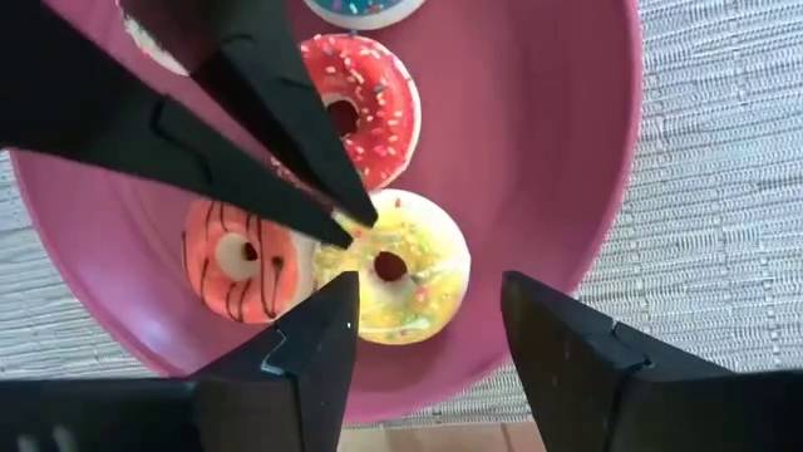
Tool tip up/down in camera frame to the light pink plate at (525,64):
up
the pink donut at (358,73) relative to gripper:
0.023 meters left; 0.056 meters up; 0.030 meters forward
the pale-frosted donut at (408,256) relative offset (hand frame):
0.009 meters left; 0.005 meters up; 0.013 meters forward
